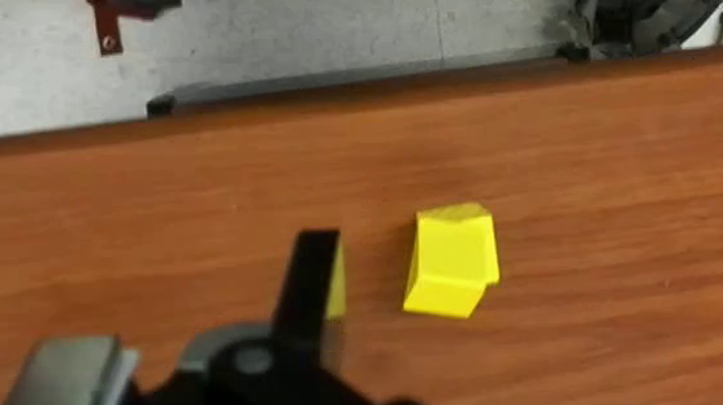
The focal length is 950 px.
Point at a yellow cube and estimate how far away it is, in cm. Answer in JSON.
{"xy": [453, 271], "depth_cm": 40.1}
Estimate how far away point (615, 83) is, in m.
0.449
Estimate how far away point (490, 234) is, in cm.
41.9
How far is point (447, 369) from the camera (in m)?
0.452
